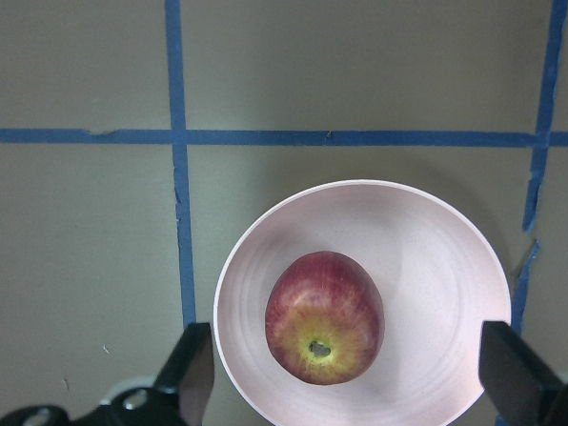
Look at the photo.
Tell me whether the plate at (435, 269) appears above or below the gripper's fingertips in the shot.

above

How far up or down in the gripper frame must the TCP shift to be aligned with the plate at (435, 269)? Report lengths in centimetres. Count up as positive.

-2.1

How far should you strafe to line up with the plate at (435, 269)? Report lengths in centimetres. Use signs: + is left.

-6.9

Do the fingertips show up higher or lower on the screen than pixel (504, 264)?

lower

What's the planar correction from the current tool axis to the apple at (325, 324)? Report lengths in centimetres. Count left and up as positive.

(0.6, -3.3)

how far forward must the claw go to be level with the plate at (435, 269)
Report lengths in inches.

5.8

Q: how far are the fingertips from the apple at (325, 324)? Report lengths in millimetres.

89

